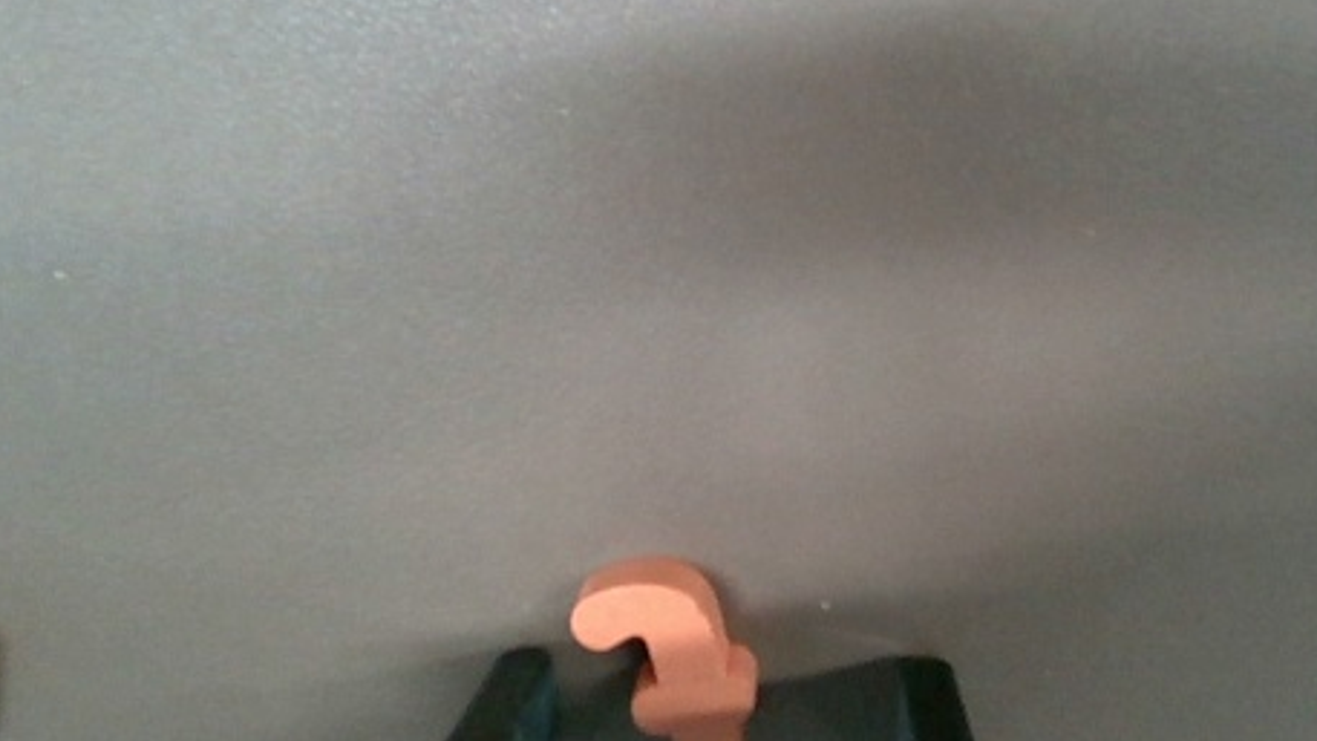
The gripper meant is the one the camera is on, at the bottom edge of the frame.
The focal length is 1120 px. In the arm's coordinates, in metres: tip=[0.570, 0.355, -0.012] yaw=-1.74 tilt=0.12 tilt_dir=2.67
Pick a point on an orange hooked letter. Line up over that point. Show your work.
Orange hooked letter: pixel (675, 658)
Going straight down, the gripper lands at: (729, 719)
Offset right in the image ≈ -0.005 m
Offset up in the image ≈ 0.018 m
Image right, in the arm's axes = (cos(yaw), sin(yaw)) = (cos(-1.74), sin(-1.74)) = (-0.168, -0.986)
Image up, in the arm's axes = (-sin(yaw), cos(yaw)) = (0.986, -0.168)
Move = offset right × image right + offset up × image up = -0.005 × (-0.168, -0.986) + 0.018 × (0.986, -0.168) = (0.019, 0.002) m
Target = tip + move = (0.570, 0.355) + (0.019, 0.002) = (0.589, 0.357) m
Distance to move = √(0.019² + 0.002²) = 0.019 m
Lined up before the move (within 0.02 m)? 0.019 < 0.02, so yes
